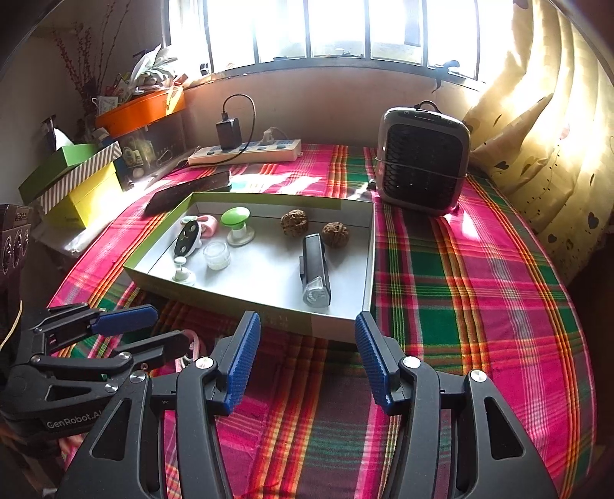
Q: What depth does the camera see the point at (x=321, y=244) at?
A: 21.0cm
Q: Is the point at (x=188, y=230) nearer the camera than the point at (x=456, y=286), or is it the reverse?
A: the point at (x=456, y=286)
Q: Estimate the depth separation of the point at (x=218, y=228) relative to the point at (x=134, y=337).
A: 10.7cm
